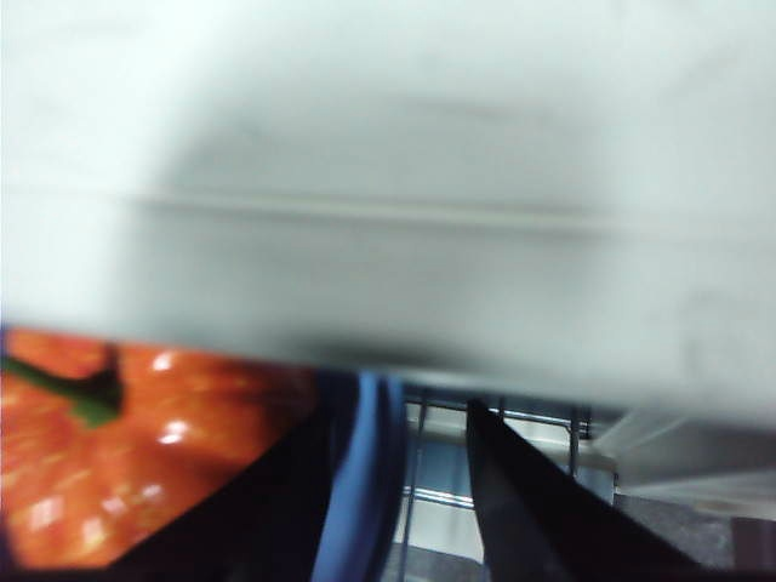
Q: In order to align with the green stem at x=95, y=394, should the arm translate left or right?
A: left
